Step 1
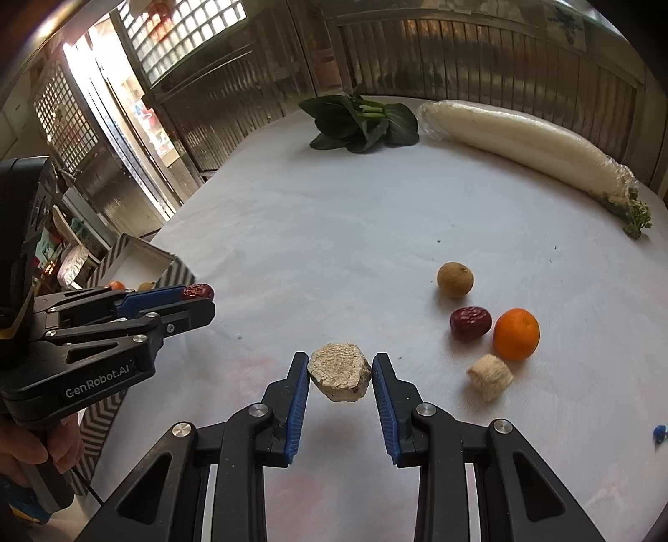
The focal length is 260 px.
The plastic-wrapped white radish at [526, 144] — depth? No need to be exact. 20 centimetres.
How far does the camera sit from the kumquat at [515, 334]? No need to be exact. 12 centimetres.
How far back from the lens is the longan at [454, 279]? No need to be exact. 15 centimetres.
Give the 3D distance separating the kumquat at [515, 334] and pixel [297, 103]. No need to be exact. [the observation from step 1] 68 centimetres.
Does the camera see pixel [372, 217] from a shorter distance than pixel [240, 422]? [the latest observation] Nope.
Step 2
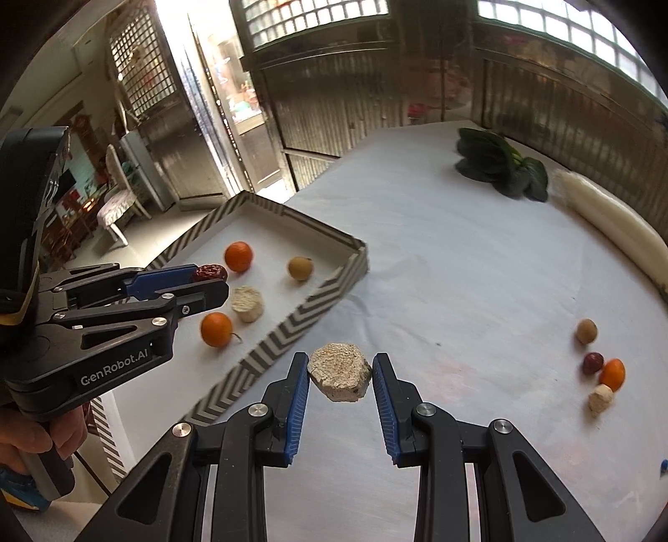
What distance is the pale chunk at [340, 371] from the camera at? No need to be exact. 11 centimetres.
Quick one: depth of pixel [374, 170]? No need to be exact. 37 centimetres.
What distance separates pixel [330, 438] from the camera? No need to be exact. 17 centimetres.
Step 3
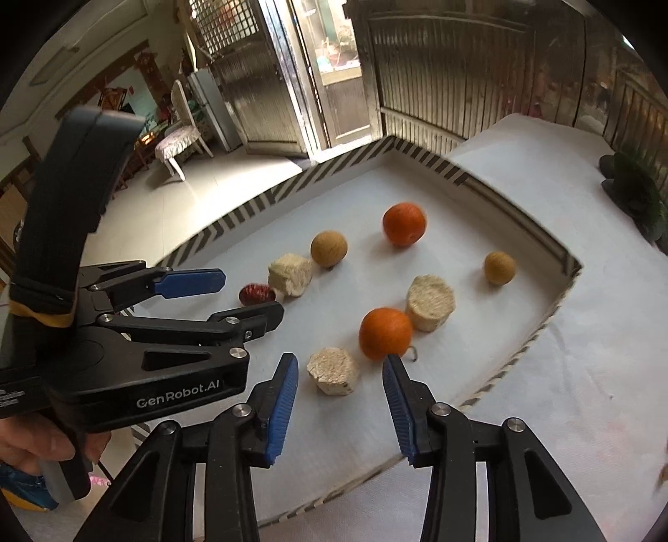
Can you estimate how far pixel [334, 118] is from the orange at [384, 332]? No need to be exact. 200 centimetres.
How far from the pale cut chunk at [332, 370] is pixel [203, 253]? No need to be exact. 17 centimetres.
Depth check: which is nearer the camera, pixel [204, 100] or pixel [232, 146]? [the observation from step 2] Pixel [204, 100].
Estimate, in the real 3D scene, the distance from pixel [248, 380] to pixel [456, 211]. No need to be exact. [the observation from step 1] 22 centimetres.
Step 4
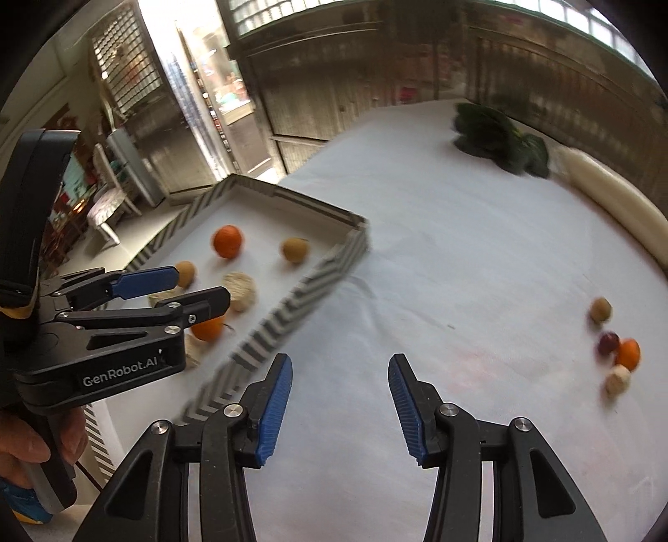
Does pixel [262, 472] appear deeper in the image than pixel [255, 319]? Nope.
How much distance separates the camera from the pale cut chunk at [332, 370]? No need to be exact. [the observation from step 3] 14 centimetres.
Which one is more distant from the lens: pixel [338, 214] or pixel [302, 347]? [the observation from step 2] Pixel [338, 214].
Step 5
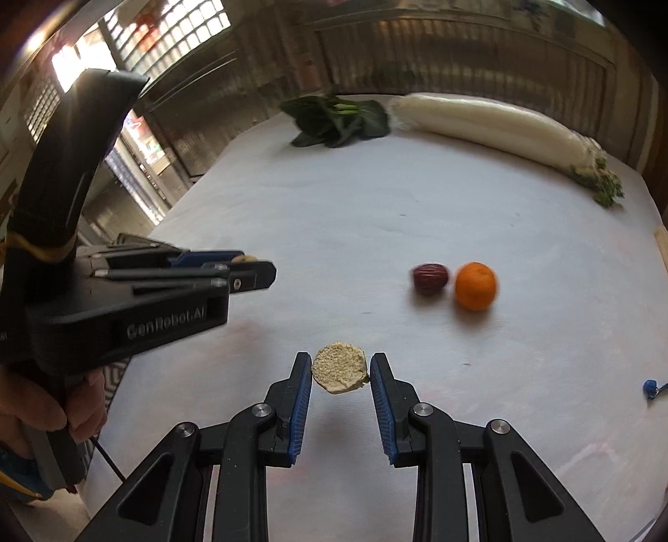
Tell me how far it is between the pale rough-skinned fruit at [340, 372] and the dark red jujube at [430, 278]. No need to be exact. 9 centimetres.
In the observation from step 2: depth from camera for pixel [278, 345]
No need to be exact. 20 centimetres.
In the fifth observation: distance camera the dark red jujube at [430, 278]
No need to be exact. 16 centimetres.
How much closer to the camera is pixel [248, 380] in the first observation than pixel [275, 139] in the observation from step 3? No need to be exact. 162 centimetres.
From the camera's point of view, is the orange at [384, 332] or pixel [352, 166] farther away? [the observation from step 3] Pixel [352, 166].
